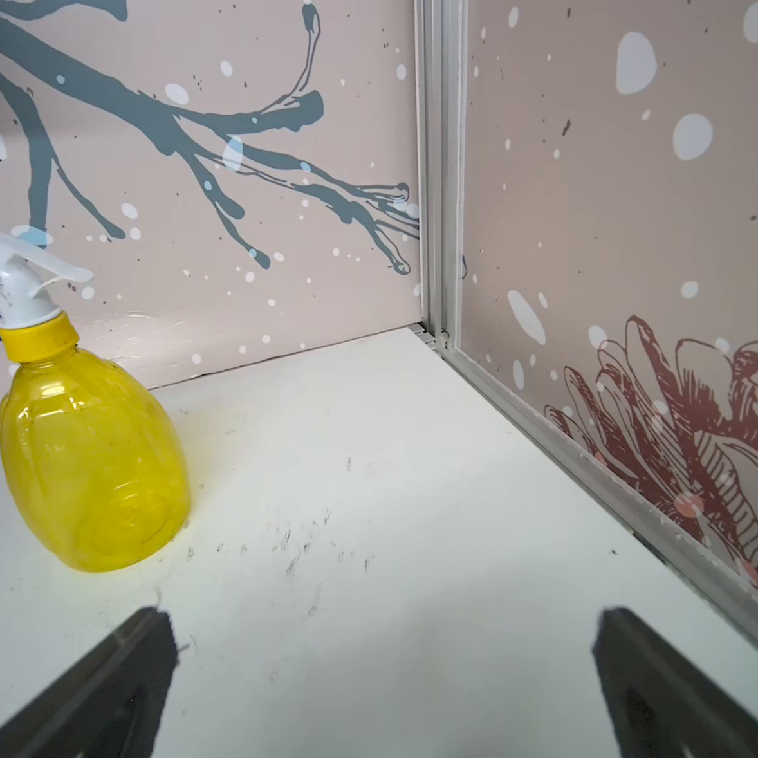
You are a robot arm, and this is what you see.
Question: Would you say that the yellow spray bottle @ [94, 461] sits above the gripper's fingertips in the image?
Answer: yes

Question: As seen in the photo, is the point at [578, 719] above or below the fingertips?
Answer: below

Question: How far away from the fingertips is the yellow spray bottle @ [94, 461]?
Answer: 8.2 inches

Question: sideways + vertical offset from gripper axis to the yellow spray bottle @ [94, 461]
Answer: left by 6.2 inches, down by 2.0 inches

